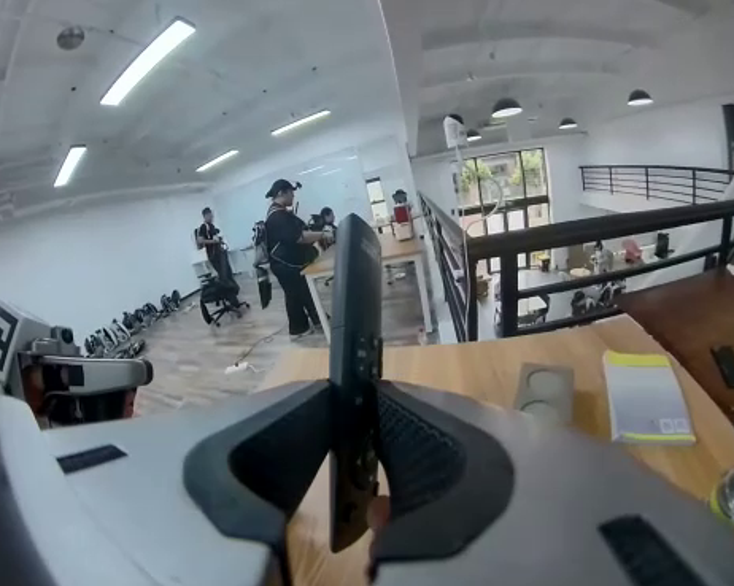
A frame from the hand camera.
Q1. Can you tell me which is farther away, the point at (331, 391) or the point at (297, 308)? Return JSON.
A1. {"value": "point at (297, 308)"}

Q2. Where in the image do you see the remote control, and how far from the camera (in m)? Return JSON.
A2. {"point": [356, 340], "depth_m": 0.11}

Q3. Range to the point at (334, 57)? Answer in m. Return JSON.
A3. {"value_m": 2.62}

